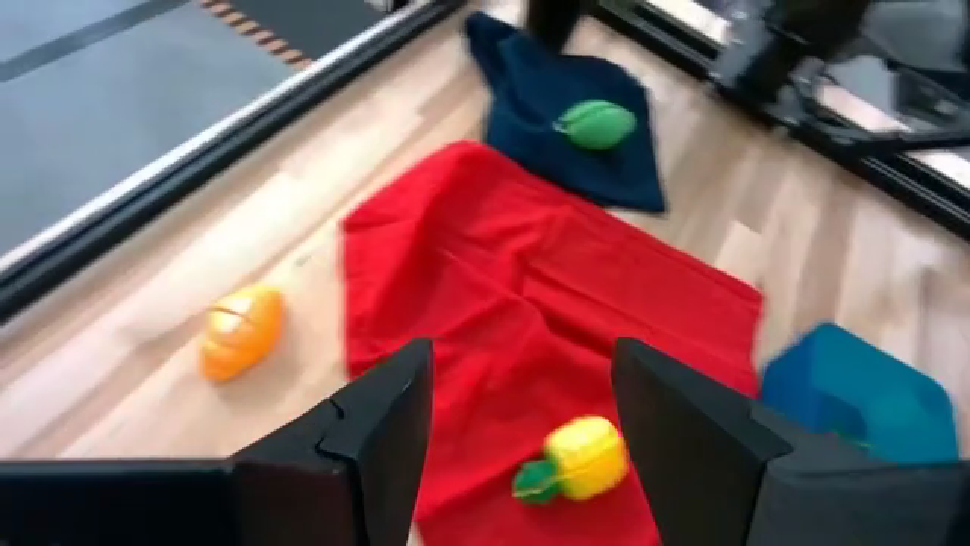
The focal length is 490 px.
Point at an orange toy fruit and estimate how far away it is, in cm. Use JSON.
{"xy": [244, 326], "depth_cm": 32.6}
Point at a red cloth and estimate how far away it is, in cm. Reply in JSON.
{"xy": [493, 267], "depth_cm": 42.5}
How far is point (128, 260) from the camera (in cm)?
36.1
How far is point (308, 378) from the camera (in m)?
0.350
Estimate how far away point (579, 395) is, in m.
0.385
